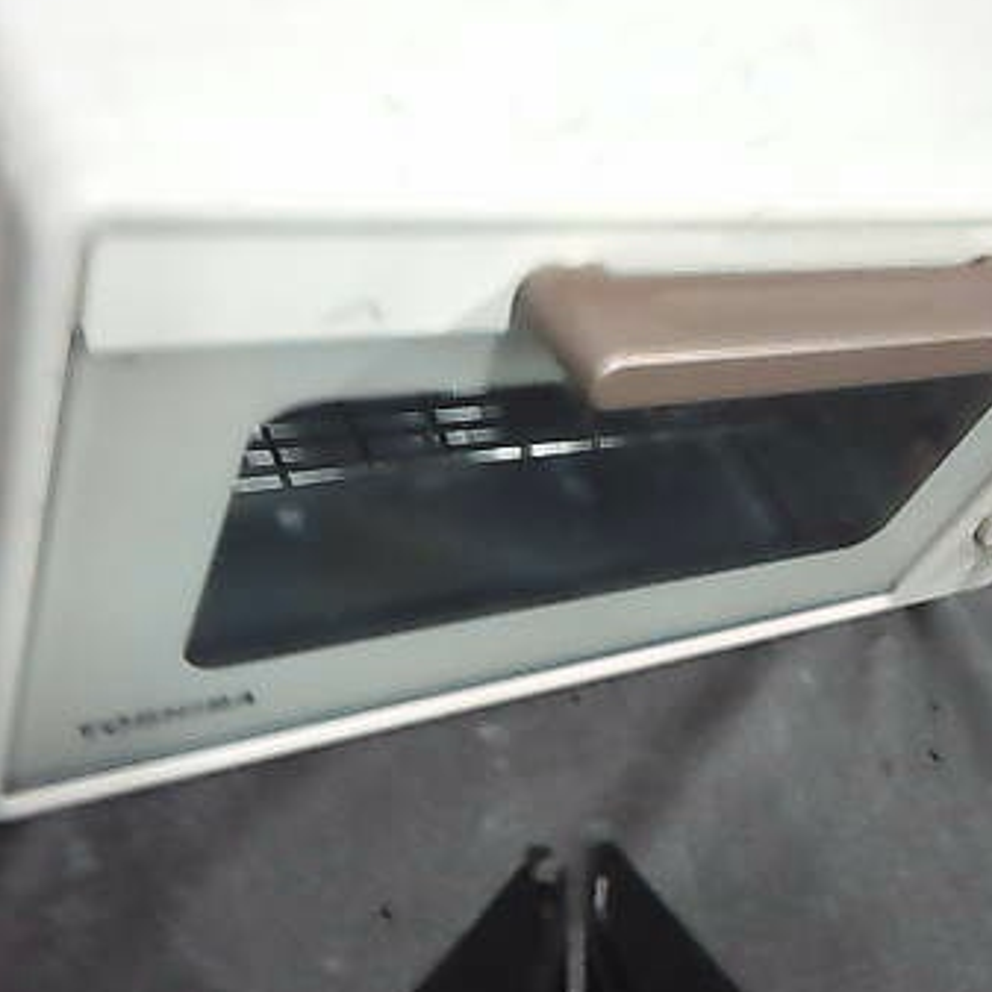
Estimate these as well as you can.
Give the end-effector-frame move to the oven seen at (x=587, y=304), all three parts. Answer in a sentence.
Answer: It needs 0.1 inches to the right, 1.3 inches up and 4.5 inches forward.
